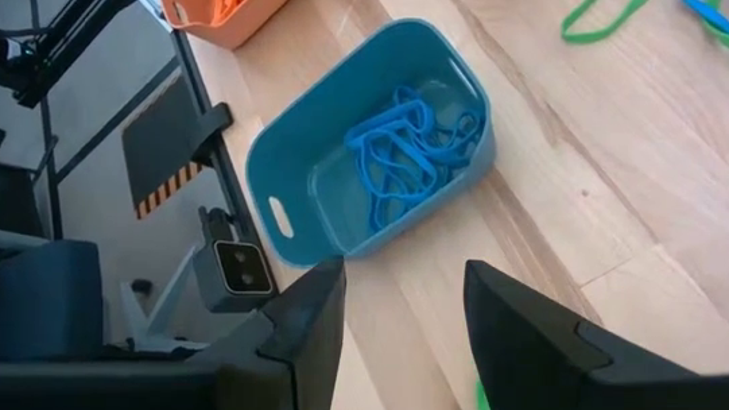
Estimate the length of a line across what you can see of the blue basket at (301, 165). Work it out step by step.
True span ≈ 15.8 cm
Edge pixels: (262, 218), (471, 76)
Span in the image = sqrt((471 - 262)^2 + (218 - 76)^2) = 253 px
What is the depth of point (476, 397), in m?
0.25
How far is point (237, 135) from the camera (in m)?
0.40
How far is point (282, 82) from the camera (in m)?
0.38
